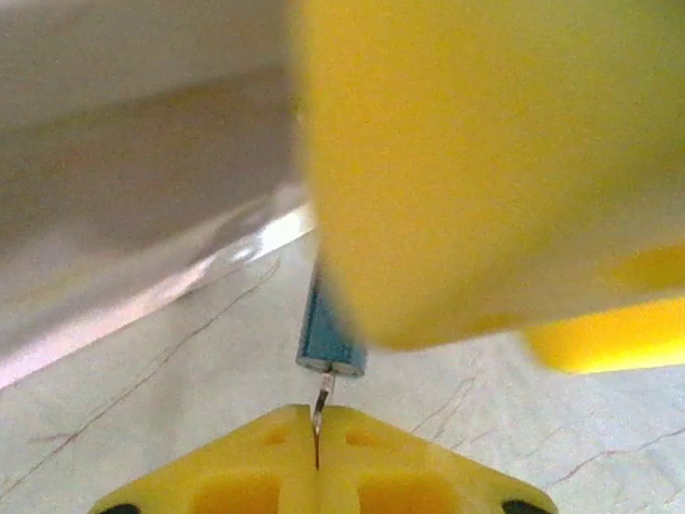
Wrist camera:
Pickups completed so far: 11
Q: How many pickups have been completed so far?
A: So far, 11 pickups have been completed.
Q: is the point located at [329, 338] more distant from the lens than the spot at pixel [257, 220]
Reply YES or NO.
A: NO
Q: Depth estimate for the spot at pixel [16, 124], please. Report lengths in mm.
A: 137mm
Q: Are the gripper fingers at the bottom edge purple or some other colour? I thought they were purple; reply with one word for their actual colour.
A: Yellow
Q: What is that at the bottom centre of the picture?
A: It is the pair of jaws of the gripper.
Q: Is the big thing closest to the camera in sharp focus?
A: No, it's blurry
